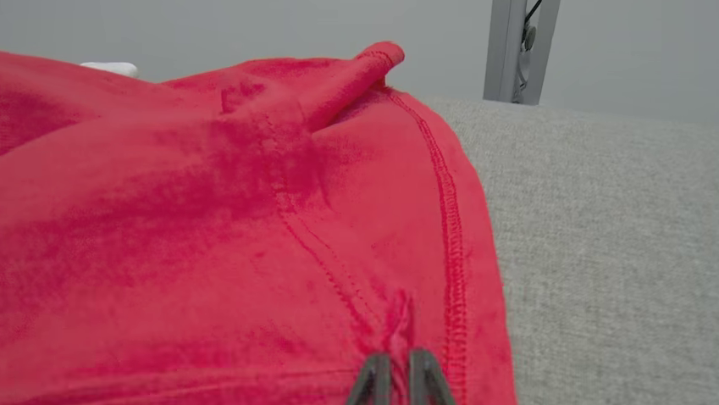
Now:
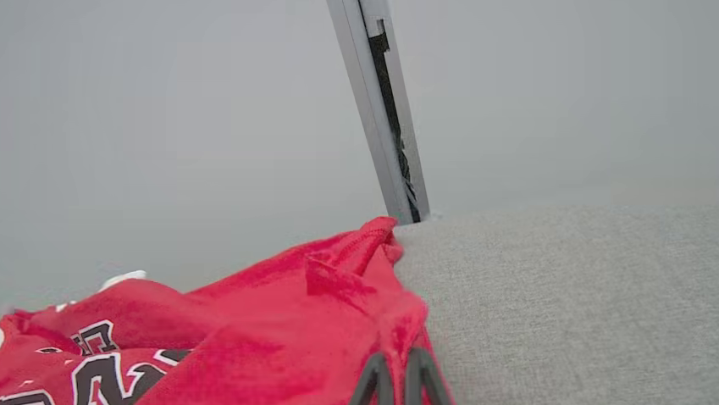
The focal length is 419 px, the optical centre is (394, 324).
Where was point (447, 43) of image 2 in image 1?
out of view
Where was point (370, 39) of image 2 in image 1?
out of view
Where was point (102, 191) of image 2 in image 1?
out of view
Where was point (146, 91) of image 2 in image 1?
out of view
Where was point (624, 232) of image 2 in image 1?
out of view
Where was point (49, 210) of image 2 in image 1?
out of view
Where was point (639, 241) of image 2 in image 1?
out of view
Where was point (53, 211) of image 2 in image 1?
out of view
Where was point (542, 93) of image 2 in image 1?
out of view
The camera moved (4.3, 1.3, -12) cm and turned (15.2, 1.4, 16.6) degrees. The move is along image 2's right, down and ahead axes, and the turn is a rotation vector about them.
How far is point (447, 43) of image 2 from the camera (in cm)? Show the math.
Same point in image 1: out of view, so can't triangulate
Estimated depth ≈ 51.4 cm
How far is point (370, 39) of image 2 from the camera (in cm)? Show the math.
Same point in image 1: out of view, so can't triangulate
Estimated depth ≈ 52.7 cm
